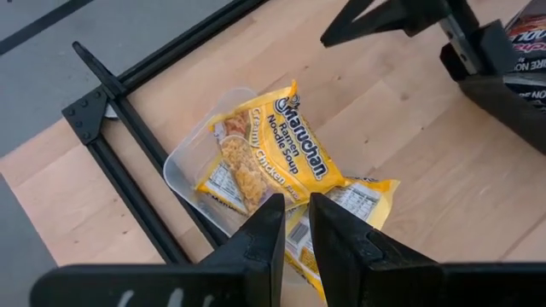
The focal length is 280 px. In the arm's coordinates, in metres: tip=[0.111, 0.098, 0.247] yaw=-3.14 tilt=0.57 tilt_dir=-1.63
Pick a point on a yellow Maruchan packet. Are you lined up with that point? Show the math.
Yellow Maruchan packet: pixel (279, 162)
Where the gripper would land: (276, 214)
Error right in the picture ≈ 0.000 m
Error up in the picture ≈ 0.054 m
Picture right, in the arm's axes = (cos(yaw), sin(yaw)) = (cos(-3.14), sin(-3.14)) = (-1.000, -0.002)
Picture up, in the arm's axes = (-sin(yaw), cos(yaw)) = (0.002, -1.000)
Move = error right × picture right + error up × picture up = 0.000 × (-1.000, -0.002) + 0.054 × (0.002, -1.000) = (0.000, -0.054) m
Goal = tip + move = (0.111, 0.098) + (0.000, -0.054) = (0.111, 0.044) m
Length of the move = √(0.000² + (-0.054)²) = 0.054 m
Lined up (within 0.02 m)? 0.054 ≥ 0.02, so no
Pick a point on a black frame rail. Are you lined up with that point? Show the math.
Black frame rail: pixel (84, 112)
Where the gripper would land: (276, 214)
Error right in the picture ≈ -0.256 m
Error up in the picture ≈ 0.133 m
Picture right, in the arm's axes = (cos(yaw), sin(yaw)) = (cos(-3.14), sin(-3.14)) = (-1.000, -0.002)
Picture up, in the arm's axes = (-sin(yaw), cos(yaw)) = (0.002, -1.000)
Move = error right × picture right + error up × picture up = -0.256 × (-1.000, -0.002) + 0.133 × (0.002, -1.000) = (0.256, -0.132) m
Goal = tip + move = (0.111, 0.098) + (0.256, -0.132) = (0.367, -0.034) m
Length of the move = √(0.256² + (-0.132)²) = 0.288 m
Lined up (within 0.02 m)? 0.288 ≥ 0.02, so no
